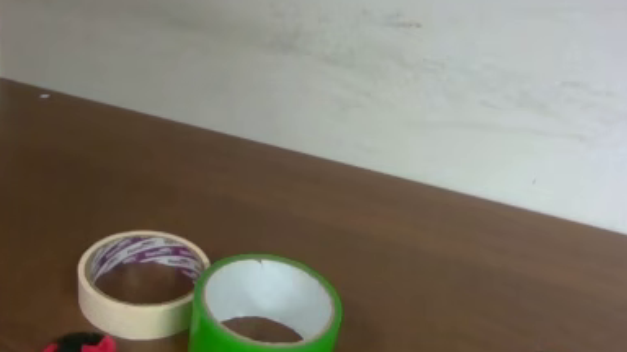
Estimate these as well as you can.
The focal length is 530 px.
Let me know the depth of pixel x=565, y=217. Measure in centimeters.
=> 62.2
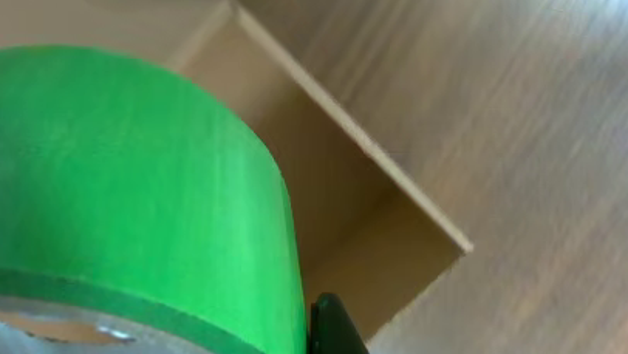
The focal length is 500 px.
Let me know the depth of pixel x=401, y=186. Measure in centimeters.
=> 30.5
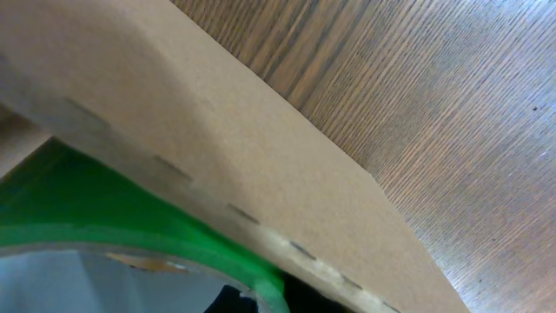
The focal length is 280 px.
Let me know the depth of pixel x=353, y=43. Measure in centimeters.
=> 12.4
